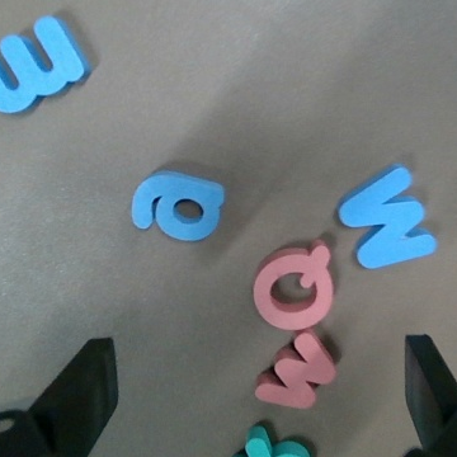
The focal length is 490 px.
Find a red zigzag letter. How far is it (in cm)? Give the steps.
Position in the image: (288, 387)
Edges: (274, 403), (322, 346)
Apparent size = sqrt((322 - 274)**2 + (403 - 346)**2) = 75 px
Actual size ~ 3.3 cm
Depth = focal length * actual size / apparent size = 490 * 3.3 / 75 = 21.6 cm
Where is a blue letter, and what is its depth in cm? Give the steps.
Position in the image: (373, 203)
Edges: (368, 180), (401, 260)
Apparent size = sqrt((401 - 368)**2 + (260 - 180)**2) = 87 px
Actual size ~ 3.6 cm
Depth = focal length * actual size / apparent size = 490 * 3.6 / 87 = 20.3 cm
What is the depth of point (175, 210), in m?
0.191
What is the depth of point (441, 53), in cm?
19.0
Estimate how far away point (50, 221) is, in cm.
19.0
